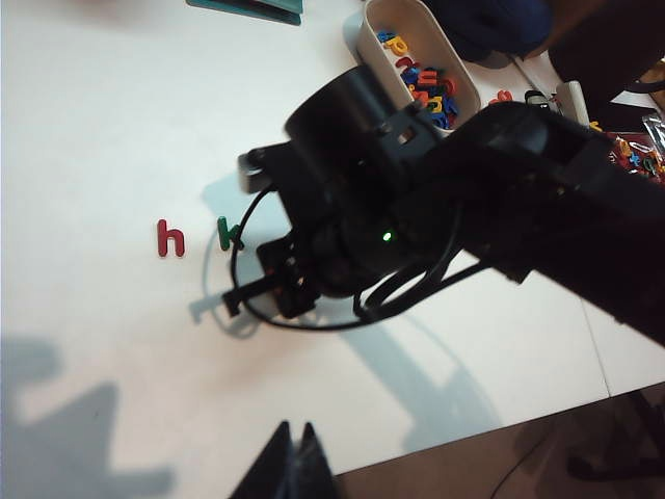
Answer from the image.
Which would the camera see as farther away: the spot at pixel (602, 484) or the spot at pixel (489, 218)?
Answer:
spot at pixel (602, 484)
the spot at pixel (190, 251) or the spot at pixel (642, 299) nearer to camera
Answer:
spot at pixel (642, 299)
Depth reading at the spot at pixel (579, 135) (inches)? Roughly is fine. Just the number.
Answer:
8
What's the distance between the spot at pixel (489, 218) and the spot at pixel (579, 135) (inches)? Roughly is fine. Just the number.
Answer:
2
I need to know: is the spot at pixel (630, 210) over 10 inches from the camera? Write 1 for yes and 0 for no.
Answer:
0
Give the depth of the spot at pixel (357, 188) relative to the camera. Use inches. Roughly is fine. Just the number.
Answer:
10
